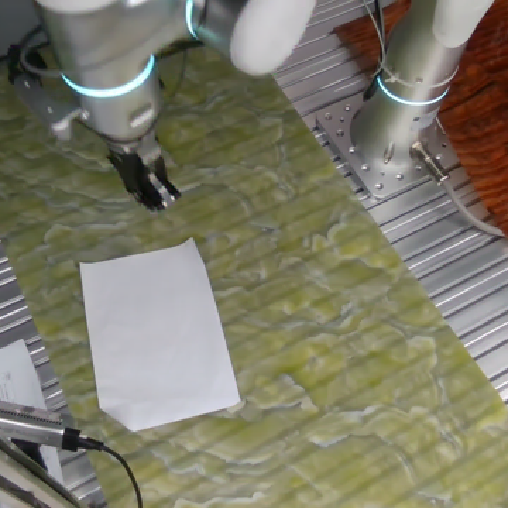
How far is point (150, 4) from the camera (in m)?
0.61
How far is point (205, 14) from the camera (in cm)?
61.5
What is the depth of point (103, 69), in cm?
64.4
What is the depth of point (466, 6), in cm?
88.9
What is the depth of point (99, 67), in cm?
63.9
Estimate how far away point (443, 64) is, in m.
1.00
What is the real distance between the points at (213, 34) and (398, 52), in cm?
48.7
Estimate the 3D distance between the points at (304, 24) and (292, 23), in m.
0.02
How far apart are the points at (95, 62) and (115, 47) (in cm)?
2.6
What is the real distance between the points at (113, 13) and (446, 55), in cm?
58.3
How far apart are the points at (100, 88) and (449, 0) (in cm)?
49.4
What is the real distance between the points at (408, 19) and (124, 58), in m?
0.51
